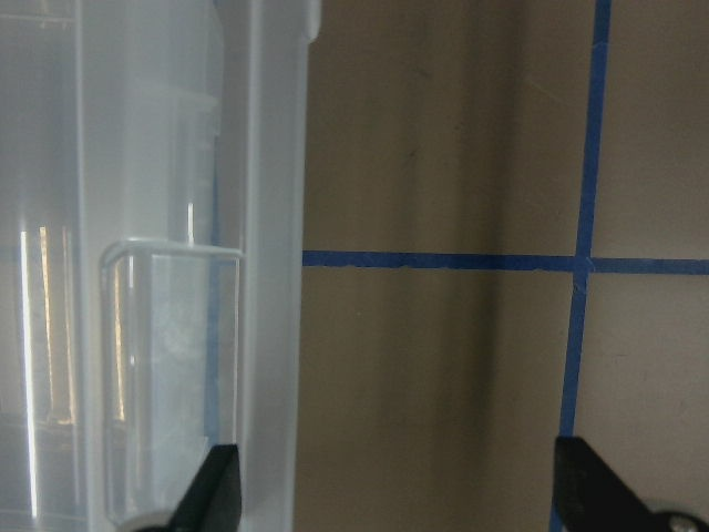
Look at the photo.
- From where this photo was taken, how far away is the surface at column 369, row 446? Report lengths in cm. Leave out the unit.
= 34.7
- Between the surface at column 379, row 203 and the surface at column 654, row 94, what's the distance? Report lengths in cm. Leave out the unit.
= 18.6
- Camera distance of the surface at column 655, row 319? Report lengths in cm. Leave out the unit.
= 34.4
- i need the depth for the surface at column 387, row 512
Report lengths in cm. Leave out the unit.
= 35.4
- Report the depth value at the surface at column 379, row 203. Report lengths in cm. Leave out the unit.
= 32.4
- How far away from the viewer does the surface at column 374, row 427 sit? Report lengths in cm. Leave out the unit.
= 34.5
- Range to the surface at column 654, row 94? Report lengths in cm. Leave out the unit.
= 32.3
